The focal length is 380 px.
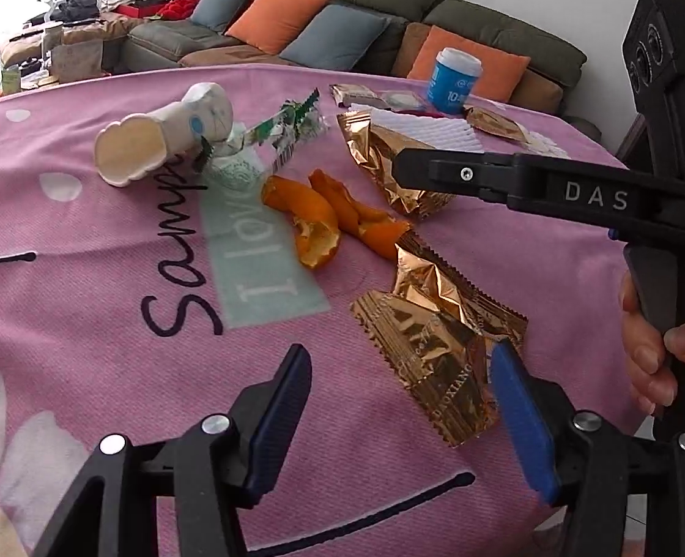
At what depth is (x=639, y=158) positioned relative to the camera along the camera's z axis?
3.733 feet

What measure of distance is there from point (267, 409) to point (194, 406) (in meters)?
0.053

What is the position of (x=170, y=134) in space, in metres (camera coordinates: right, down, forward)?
(-0.099, -0.077, 0.183)

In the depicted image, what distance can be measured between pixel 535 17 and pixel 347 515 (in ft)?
6.068

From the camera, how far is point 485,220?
255 millimetres

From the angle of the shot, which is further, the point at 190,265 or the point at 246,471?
the point at 190,265

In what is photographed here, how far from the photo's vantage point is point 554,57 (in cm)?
114.8

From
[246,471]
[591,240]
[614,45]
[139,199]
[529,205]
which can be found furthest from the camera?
[614,45]

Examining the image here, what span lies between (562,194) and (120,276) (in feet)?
0.583

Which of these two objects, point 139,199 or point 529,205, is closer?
point 529,205

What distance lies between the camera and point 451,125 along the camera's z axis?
319 millimetres

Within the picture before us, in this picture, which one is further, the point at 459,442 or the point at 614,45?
the point at 614,45

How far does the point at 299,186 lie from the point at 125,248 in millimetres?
103

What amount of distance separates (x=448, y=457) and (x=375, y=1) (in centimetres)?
185.8

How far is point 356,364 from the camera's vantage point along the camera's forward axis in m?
0.152

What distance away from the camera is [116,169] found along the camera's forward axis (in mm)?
191

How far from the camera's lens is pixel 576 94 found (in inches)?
50.70

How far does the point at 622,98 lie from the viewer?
1169 mm

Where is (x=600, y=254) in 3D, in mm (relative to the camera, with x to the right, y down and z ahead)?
(221, -17, 268)

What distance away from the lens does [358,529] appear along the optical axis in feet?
0.354

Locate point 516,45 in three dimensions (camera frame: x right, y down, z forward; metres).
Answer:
(0.678, -0.947, 1.189)

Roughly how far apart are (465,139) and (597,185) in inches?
9.69

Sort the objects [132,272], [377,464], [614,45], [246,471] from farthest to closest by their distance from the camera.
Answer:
[614,45]
[132,272]
[377,464]
[246,471]
